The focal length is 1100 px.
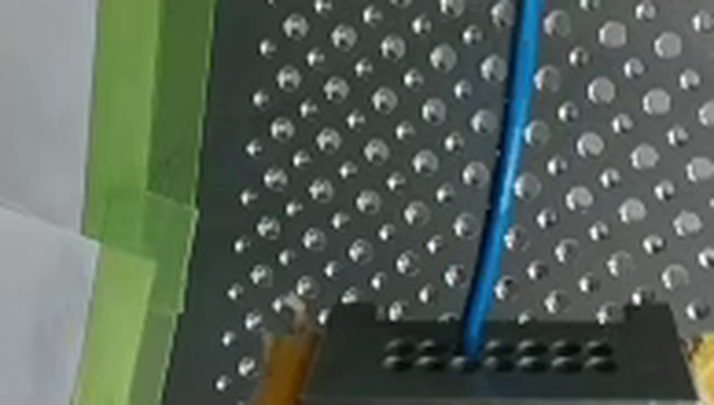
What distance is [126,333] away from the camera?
48.0cm

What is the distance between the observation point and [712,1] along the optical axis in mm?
367

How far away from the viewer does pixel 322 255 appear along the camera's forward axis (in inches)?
17.28

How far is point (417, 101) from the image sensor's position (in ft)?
1.355

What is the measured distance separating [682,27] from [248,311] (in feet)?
0.673

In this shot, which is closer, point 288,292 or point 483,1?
point 483,1

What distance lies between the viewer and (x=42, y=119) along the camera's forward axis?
0.478m

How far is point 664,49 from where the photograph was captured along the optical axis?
1.228 ft

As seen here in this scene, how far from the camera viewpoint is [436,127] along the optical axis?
1.352 ft

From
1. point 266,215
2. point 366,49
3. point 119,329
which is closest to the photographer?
point 366,49

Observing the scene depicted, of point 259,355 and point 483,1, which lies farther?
point 259,355

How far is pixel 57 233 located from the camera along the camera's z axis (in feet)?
1.594

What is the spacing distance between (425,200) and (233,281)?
9.0cm

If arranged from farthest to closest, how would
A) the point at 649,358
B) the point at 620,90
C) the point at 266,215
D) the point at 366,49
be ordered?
the point at 266,215 > the point at 366,49 > the point at 620,90 > the point at 649,358

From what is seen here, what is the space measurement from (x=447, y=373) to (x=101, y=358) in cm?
39.3

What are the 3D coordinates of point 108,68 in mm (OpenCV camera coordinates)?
(-99, -54, 461)

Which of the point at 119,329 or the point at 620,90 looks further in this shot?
the point at 119,329

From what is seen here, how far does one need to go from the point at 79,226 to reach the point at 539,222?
7.77 inches

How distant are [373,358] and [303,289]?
0.327m

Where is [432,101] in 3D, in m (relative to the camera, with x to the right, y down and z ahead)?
(0.028, -0.038, 0.411)

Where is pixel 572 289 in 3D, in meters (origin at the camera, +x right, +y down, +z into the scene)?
(0.079, 0.032, 0.402)

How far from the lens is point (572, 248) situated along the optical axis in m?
0.403

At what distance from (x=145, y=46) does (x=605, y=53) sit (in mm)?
184
